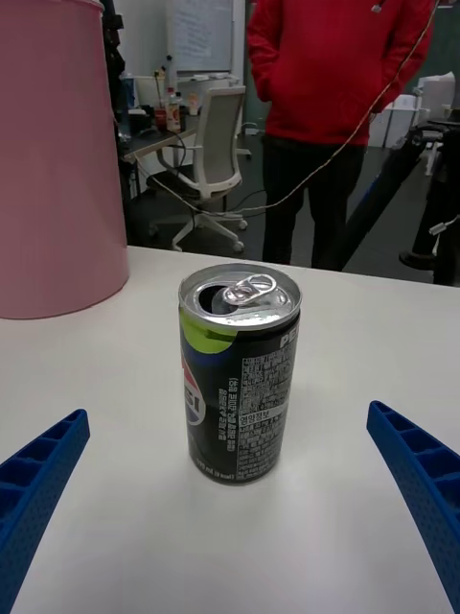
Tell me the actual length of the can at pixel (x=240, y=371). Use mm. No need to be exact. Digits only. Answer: 114
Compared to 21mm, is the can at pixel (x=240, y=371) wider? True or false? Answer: true
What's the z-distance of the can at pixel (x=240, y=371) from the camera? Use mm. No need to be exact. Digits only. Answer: 153
